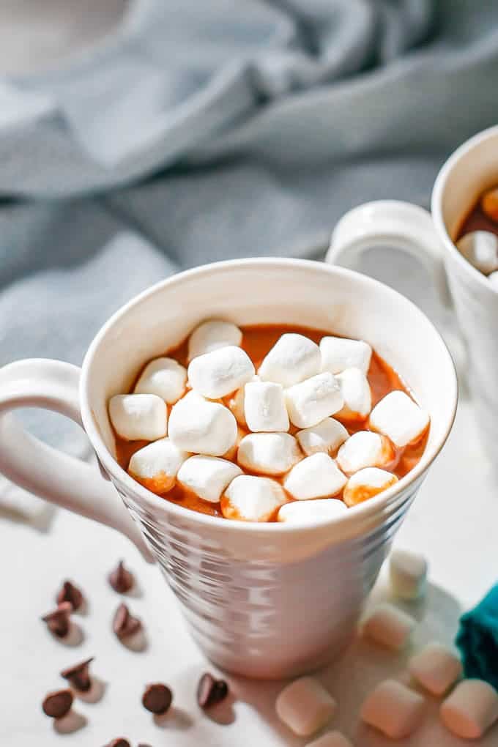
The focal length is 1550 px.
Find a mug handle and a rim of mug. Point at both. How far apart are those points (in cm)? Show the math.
Mug handle: at (389, 233), depth ~ 43.7 cm
Rim of mug: at (255, 526), depth ~ 34.0 cm
Difference in the image plane ~ 8.3 cm
Depth difference = 43.7 - 34.0 = 9.7 cm
Distance = sqrt(difference in the image plane**2 + depth difference**2) = sqrt(8.3**2 + 9.7**2) = 12.8 cm
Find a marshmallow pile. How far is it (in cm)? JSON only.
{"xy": [266, 425], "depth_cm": 37.1}
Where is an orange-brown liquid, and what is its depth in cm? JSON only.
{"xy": [257, 353], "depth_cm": 40.4}
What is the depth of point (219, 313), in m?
0.406
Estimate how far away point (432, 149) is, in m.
0.569
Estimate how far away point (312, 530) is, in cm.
34.1
